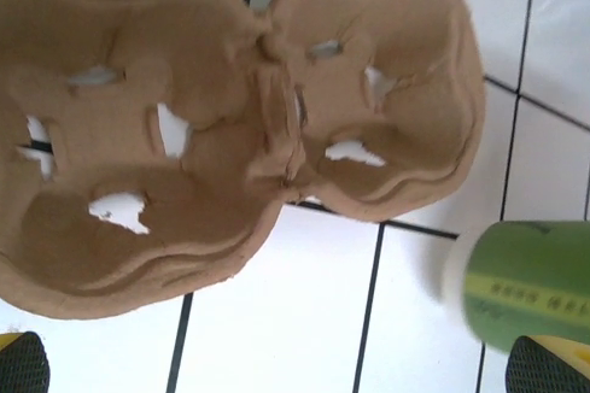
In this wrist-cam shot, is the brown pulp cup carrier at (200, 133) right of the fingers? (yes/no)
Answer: No
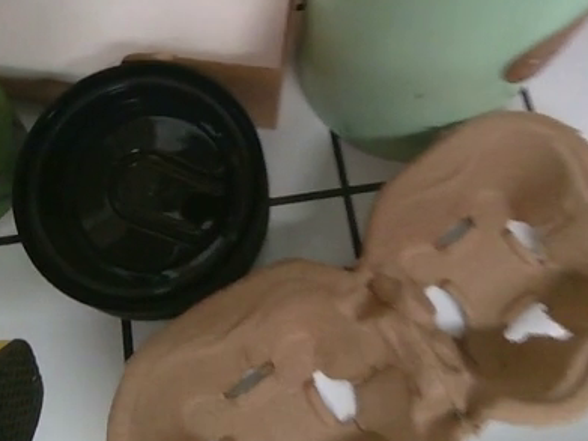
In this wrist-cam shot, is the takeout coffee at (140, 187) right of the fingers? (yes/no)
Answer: No
